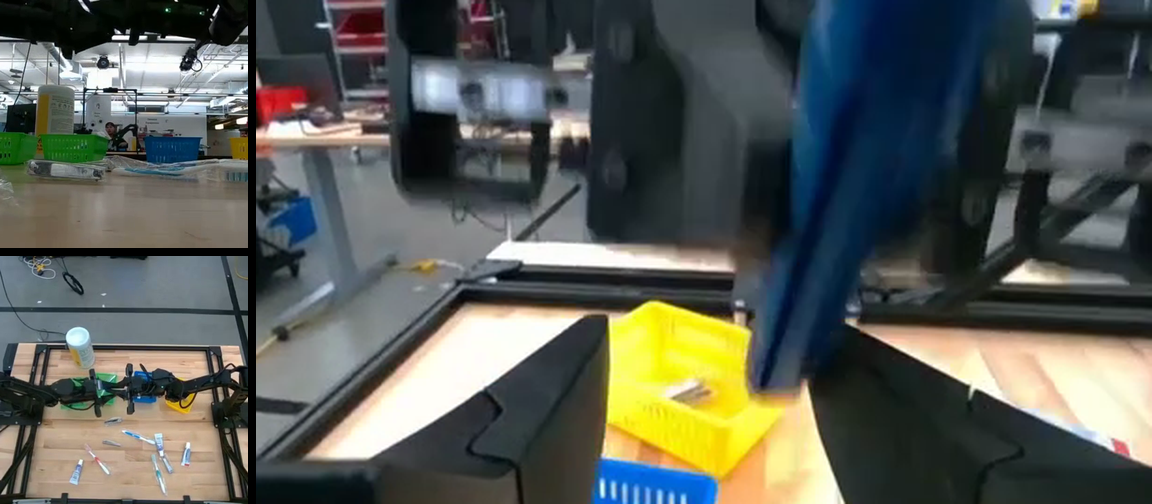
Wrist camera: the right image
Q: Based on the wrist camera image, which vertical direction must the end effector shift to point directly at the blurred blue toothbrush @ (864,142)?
up
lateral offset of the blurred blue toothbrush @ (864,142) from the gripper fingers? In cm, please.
right by 0.8
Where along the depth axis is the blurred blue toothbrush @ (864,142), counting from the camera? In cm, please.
5.3
